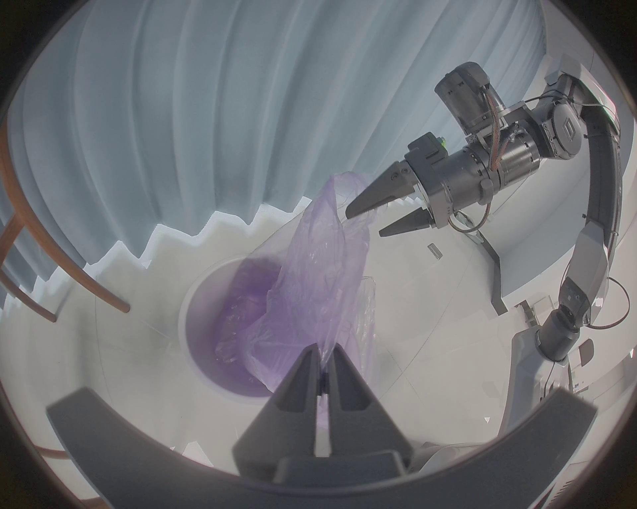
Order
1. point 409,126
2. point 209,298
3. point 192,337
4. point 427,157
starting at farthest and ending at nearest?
point 409,126, point 209,298, point 192,337, point 427,157

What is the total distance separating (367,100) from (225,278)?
64.6 cm

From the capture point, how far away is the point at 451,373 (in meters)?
0.508

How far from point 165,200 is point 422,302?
40.17 inches

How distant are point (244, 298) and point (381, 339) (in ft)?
1.475

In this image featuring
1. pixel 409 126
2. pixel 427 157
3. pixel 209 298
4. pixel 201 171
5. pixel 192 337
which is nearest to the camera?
pixel 427 157

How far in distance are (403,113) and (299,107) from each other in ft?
1.498

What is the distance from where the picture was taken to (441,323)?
64.6 cm

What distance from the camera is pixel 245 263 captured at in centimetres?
28.0

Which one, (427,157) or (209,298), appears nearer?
(427,157)

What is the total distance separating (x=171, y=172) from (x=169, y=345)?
431 millimetres

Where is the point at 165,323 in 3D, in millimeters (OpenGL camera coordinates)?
(-399, -178, -338)

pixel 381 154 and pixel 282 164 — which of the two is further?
pixel 381 154

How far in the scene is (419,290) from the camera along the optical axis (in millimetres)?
717

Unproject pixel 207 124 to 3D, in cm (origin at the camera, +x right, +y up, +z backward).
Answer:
(-26.3, 31.0, -29.9)

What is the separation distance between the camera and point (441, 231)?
1.209m

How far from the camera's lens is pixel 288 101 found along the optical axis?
0.355m

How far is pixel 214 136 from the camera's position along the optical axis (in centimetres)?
33.8

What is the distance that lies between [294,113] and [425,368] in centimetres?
92.5

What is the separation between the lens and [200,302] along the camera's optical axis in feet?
0.755

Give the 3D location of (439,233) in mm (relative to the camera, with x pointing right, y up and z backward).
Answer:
(958, 176, -1183)

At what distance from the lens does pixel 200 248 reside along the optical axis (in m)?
0.492

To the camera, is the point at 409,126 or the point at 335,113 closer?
the point at 335,113
